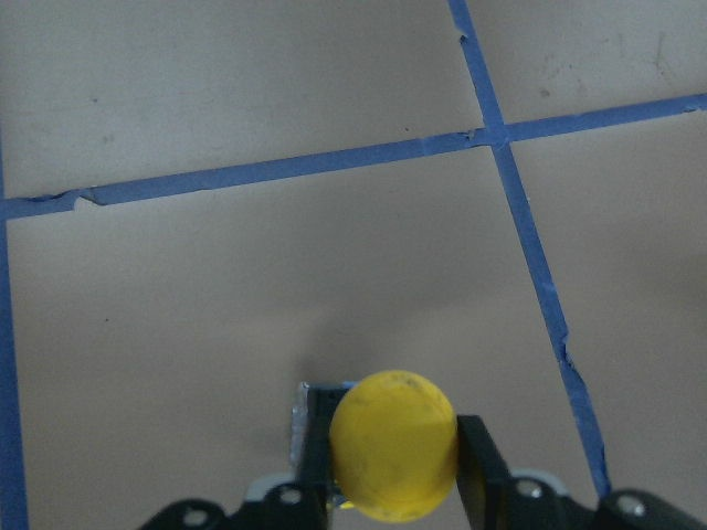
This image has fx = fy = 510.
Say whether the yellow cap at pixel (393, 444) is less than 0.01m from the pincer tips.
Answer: No
